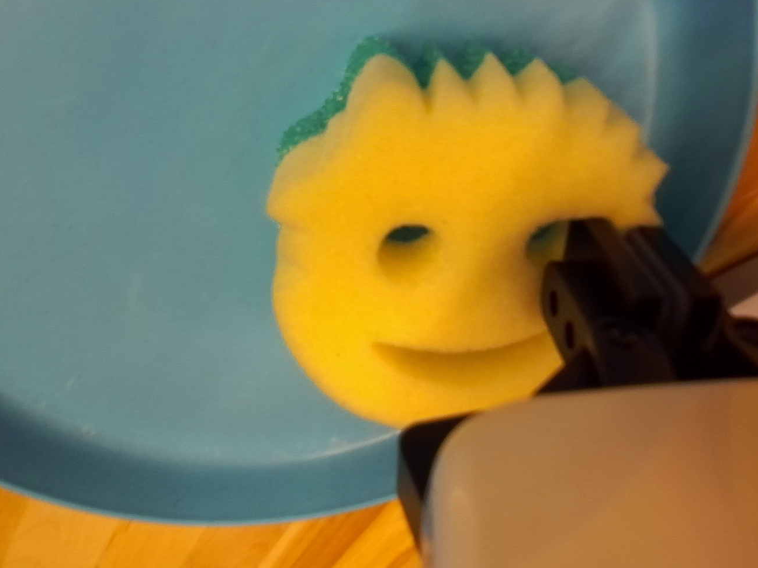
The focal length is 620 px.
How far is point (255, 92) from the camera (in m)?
0.16
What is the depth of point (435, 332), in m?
0.16
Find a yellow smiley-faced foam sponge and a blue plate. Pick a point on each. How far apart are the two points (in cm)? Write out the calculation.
Yellow smiley-faced foam sponge: pixel (431, 177), depth ≈ 13.7 cm
Blue plate: pixel (54, 96), depth ≈ 15.1 cm
Offset in the image plane ≈ 9.3 cm
Depth offset = 15.1 − 13.7 = 1.4 cm
Straight-line distance = √(offset in the image plane² + depth offset²) = √(9.3² + 1.4²) = 9.4 cm
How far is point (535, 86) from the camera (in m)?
0.13
